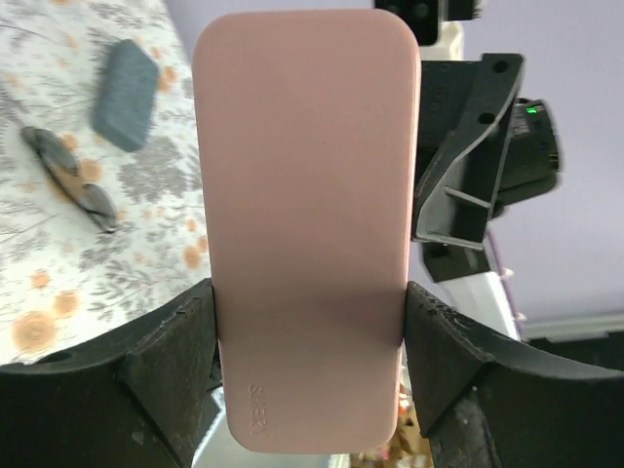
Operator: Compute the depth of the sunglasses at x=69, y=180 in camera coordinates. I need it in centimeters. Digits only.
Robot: 45.0
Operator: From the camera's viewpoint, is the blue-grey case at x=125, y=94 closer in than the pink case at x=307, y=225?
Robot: no
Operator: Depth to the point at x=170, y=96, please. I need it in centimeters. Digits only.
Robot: 65.9
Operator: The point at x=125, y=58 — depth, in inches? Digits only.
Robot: 21.1
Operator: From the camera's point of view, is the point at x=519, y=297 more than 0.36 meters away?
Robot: yes
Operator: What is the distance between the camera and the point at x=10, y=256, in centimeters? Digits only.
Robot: 37.8
